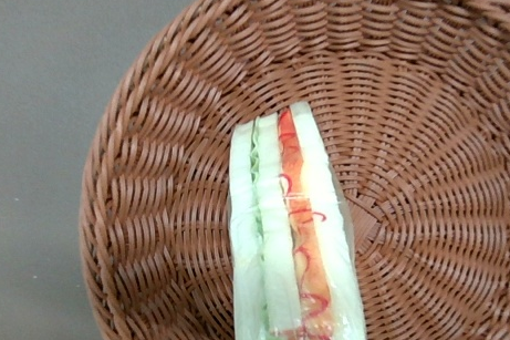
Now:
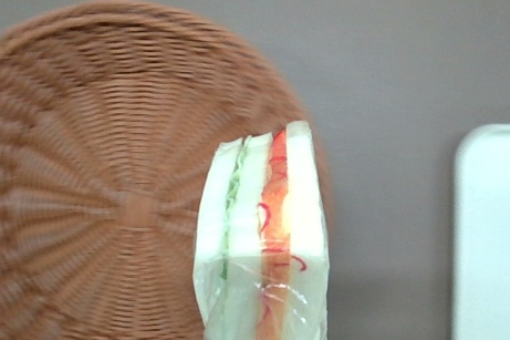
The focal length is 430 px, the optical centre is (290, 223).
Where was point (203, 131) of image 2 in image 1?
[457, 158]
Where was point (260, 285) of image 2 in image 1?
moved
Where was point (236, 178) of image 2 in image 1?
moved
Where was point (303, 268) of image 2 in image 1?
moved
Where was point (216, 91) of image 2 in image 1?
[494, 118]
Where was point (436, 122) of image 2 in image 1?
out of view
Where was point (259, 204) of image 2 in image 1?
moved
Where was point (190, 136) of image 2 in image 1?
[440, 160]
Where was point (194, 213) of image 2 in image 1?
[410, 252]
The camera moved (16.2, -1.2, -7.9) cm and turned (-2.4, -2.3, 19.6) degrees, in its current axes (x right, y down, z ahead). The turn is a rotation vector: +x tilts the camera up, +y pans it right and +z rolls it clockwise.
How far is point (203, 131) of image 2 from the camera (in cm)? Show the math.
Match in image 1: (457, 158)
Lens distortion: small
With the camera's turn undone = (457, 158) rotated by (2.4, 2.3, -19.6) degrees = (443, 82)
Parallax in x = 443 - 203 = 240 px
Pixels from centre = 443 - 290 = 153 px
Depth = (focal length * move right - pixels from centre * move ahead) / parallax = (430 * 16.2 - 153 * (-7.9)) / 240 = (6966 - (-1208.7)) / 240 = 8174.7 / 240 = 34.1 cm
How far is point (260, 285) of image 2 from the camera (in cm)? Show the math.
Match in image 1: it moved, so can't triangulate
Estimated depth: about 14.6 cm
